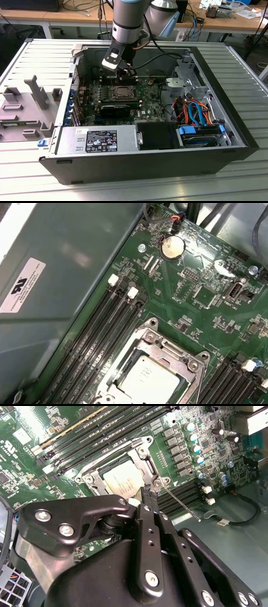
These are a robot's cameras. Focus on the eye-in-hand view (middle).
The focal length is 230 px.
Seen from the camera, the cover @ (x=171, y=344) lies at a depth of 206 mm.
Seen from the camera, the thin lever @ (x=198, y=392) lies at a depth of 190 mm.
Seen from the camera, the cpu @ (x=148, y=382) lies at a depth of 202 mm.
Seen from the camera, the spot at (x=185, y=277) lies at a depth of 213 mm.
